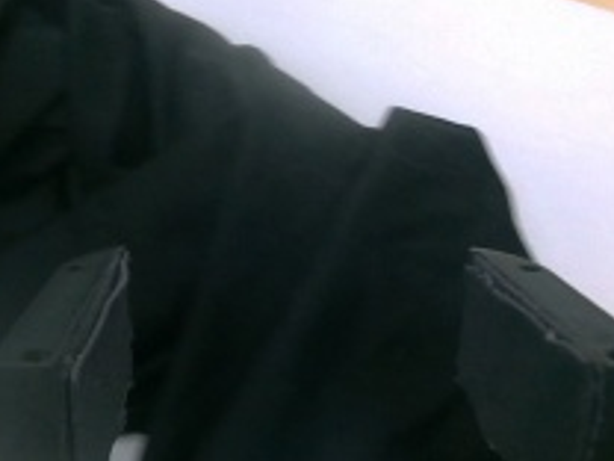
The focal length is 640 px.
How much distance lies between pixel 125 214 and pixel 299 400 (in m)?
0.070

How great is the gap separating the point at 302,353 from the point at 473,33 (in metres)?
0.211

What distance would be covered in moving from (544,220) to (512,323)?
153 mm

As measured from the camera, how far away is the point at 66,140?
0.185 meters

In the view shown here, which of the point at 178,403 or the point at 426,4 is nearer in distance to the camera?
the point at 178,403

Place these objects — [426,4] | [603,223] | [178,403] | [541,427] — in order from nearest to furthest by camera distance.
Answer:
[541,427] → [178,403] → [603,223] → [426,4]

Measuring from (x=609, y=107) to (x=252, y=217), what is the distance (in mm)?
179

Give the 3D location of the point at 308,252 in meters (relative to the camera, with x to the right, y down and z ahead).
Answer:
(0.000, 0.007, 0.187)

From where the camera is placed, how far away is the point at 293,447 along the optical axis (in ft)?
0.483

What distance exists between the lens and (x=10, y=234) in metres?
0.175

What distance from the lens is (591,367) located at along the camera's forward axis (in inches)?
2.90

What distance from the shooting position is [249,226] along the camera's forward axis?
7.21 inches

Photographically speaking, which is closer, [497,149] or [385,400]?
[385,400]

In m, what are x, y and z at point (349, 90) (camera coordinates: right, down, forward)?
(0.017, -0.059, 0.275)

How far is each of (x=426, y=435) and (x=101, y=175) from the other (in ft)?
0.371

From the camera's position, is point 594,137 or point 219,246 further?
point 594,137

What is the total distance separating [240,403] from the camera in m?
0.153

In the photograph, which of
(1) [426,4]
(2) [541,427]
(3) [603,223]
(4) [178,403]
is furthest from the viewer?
(1) [426,4]

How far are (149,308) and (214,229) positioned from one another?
0.030 meters

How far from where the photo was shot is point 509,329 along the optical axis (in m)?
0.089

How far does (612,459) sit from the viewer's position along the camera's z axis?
0.074 meters

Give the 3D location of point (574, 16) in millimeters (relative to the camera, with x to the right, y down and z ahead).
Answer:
(132, -106, 339)

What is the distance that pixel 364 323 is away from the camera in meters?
0.178
